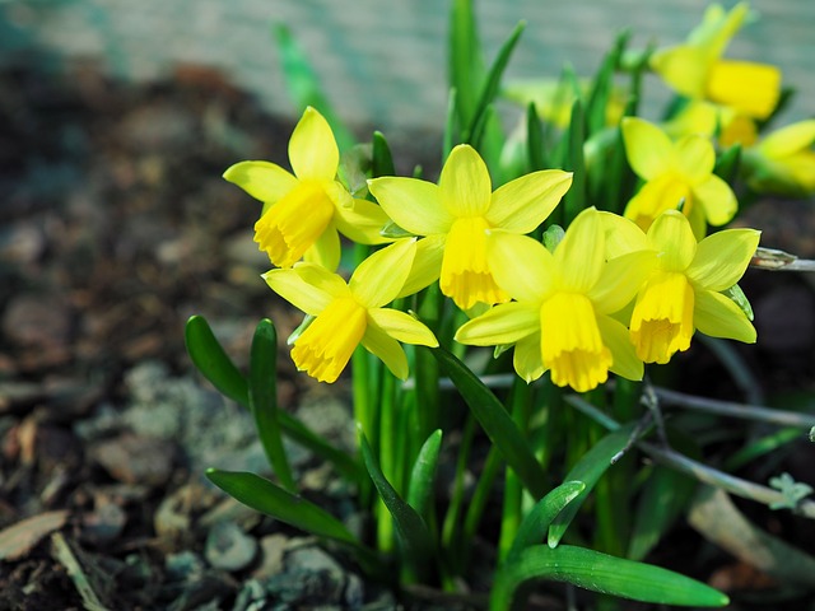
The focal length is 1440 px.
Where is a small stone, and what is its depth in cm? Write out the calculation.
Pixel: (229, 547)
Opposite edges: (206, 536), (254, 559)
Apparent size = √((254 - 206)² + (559 - 536)²) = 53 px
True size ≈ 1.9 cm
Depth = focal length · true size / apparent size = 1440 · 1.9 / 53 = 51.6 cm
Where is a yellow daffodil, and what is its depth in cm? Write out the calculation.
Pixel: (466, 219)
Opposite edges: (405, 229), (571, 183)
Apparent size = √((571 - 405)² + (229 - 183)²) = 172 px
True size ≈ 4.9 cm
Depth = focal length · true size / apparent size = 1440 · 4.9 / 172 = 41.0 cm
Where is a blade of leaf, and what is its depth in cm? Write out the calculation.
Pixel: (268, 400)
Opposite edges: (259, 322), (283, 486)
Apparent size = √((283 - 259)² + (486 - 322)²) = 166 px
True size ≈ 5.4 cm
Depth = focal length · true size / apparent size = 1440 · 5.4 / 166 = 46.8 cm
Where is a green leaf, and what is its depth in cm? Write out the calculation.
Pixel: (601, 578)
Opposite edges: (502, 568), (726, 596)
Apparent size = √((726 - 502)² + (596 - 568)²) = 226 px
True size ≈ 6.5 cm
Depth = focal length · true size / apparent size = 1440 · 6.5 / 226 = 41.4 cm
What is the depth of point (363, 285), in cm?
41.5
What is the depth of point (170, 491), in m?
0.552
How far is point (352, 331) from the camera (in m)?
0.417
